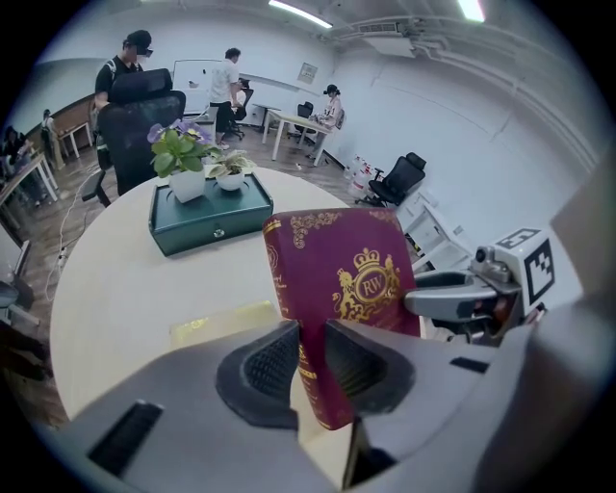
pixel x=346, y=159 vs pixel x=320, y=250 nearer ... pixel x=320, y=250
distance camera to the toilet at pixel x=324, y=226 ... can't see any toilet
pixel x=274, y=138 depth from viewpoint ... 3239 millimetres
est. distance the cover at pixel x=346, y=280 to pixel x=407, y=194 ... 2591 millimetres
